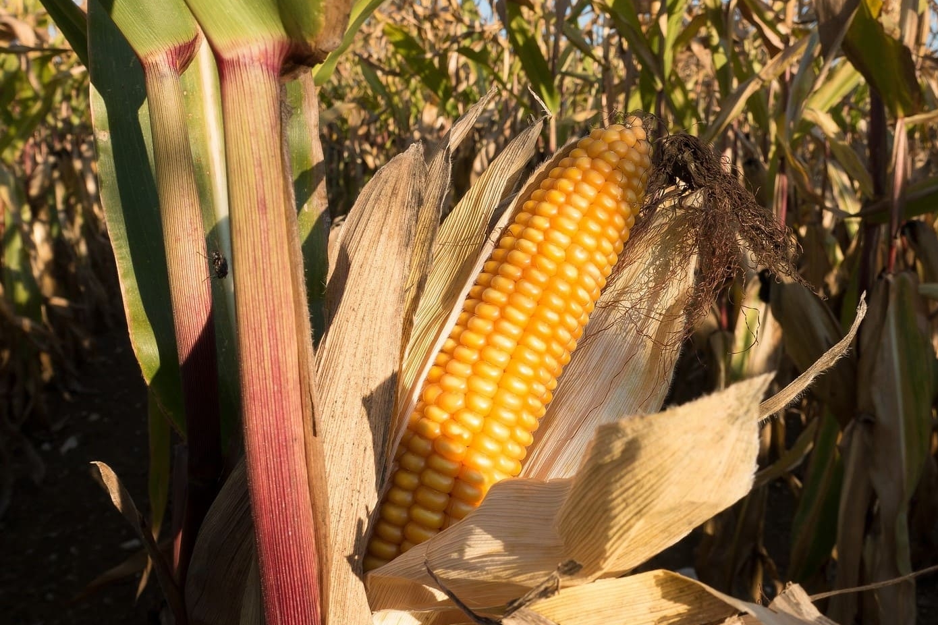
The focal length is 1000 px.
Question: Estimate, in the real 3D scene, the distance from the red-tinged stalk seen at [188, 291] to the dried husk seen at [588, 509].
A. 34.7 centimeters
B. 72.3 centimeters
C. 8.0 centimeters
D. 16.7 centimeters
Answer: D

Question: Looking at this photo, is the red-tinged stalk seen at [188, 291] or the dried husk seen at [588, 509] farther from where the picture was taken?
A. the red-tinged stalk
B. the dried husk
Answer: A

